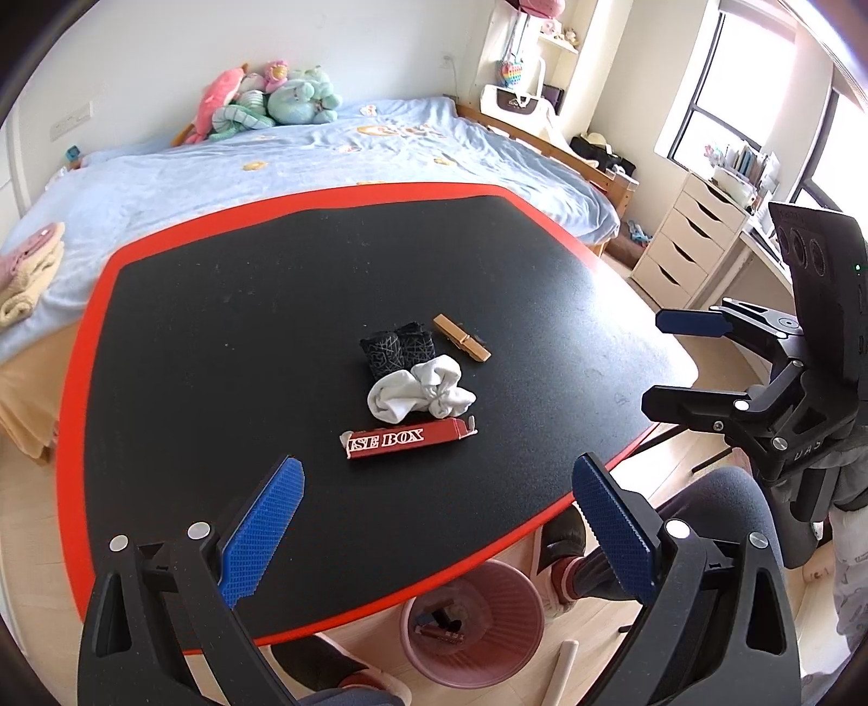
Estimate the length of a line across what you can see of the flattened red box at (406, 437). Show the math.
True size ≈ 9.4 cm
Endpoints: (343, 446), (475, 429)
Apparent size = √((475 - 343)² + (446 - 429)²) = 133 px
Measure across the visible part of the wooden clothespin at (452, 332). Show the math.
True size ≈ 6.2 cm
Endpoints: (433, 318), (488, 359)
Apparent size = √((488 - 433)² + (359 - 318)²) = 69 px
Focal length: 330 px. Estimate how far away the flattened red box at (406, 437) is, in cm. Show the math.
Depth = focal length × true size / apparent size = 330 × 9.4 / 133 = 23.3 cm
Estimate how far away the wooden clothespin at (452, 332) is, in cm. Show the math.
Depth = focal length × true size / apparent size = 330 × 6.2 / 69 = 29.7 cm
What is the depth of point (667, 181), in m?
1.514
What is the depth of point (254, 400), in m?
0.227
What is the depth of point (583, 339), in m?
0.345
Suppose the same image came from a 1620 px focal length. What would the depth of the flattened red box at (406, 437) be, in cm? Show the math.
Depth = focal length × true size / apparent size = 1620 × 9.4 / 133 = 114.5 cm
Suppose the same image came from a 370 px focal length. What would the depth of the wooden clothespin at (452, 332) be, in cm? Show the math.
Depth = focal length × true size / apparent size = 370 × 6.2 / 69 = 33.2 cm
